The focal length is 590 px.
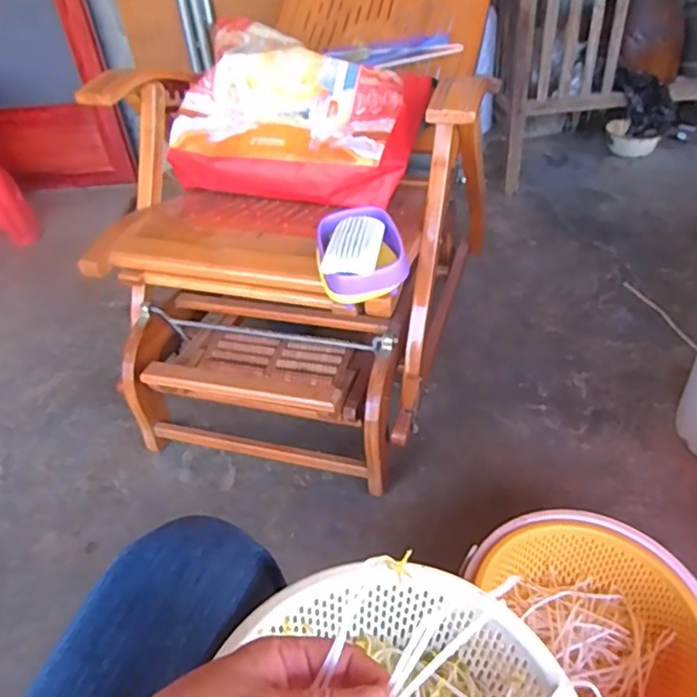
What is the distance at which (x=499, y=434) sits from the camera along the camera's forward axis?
111.0cm

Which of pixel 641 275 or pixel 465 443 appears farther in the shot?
pixel 641 275

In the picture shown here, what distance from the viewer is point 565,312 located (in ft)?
4.580

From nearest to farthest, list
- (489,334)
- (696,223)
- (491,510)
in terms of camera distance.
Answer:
(491,510) < (489,334) < (696,223)

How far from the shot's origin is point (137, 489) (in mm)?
1078

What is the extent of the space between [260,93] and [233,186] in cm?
16.9

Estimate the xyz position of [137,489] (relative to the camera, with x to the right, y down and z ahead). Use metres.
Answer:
(-0.380, 0.257, 1.077)

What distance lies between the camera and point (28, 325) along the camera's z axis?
155.2cm

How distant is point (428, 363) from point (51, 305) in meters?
1.049

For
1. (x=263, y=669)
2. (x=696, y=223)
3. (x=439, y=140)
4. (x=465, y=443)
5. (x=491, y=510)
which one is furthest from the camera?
(x=696, y=223)

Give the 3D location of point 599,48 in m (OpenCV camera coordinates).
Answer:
(0.723, -0.861, 1.657)

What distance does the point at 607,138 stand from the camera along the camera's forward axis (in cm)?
212.5

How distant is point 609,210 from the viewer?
5.776ft

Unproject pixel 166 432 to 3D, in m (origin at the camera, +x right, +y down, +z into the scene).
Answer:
(-0.332, 0.156, 1.091)

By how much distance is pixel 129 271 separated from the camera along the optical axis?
0.906m

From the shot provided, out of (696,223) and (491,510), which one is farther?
(696,223)

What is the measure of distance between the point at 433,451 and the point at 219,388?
0.407 meters

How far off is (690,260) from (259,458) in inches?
47.77

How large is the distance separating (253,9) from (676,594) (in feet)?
6.150

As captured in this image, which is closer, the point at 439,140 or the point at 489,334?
the point at 439,140

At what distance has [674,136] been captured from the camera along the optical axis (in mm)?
2176

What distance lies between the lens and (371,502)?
100.5 centimetres

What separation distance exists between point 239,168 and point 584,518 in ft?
2.546
